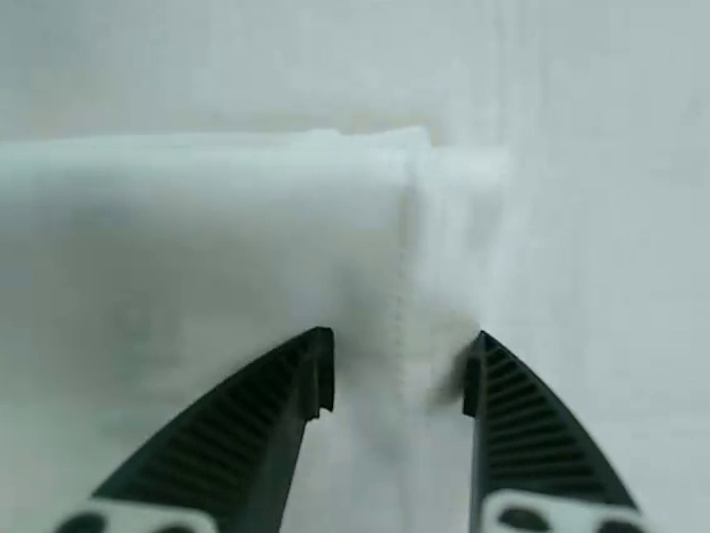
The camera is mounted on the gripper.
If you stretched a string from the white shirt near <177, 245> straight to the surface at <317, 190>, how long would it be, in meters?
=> I get 0.033 m.
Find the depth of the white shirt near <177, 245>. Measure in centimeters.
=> It's 12.4 cm away.
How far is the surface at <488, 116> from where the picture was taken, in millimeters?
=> It's roughly 118 mm from the lens.
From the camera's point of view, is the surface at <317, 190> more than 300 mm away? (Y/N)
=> N.
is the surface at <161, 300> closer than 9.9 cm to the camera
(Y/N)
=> N.
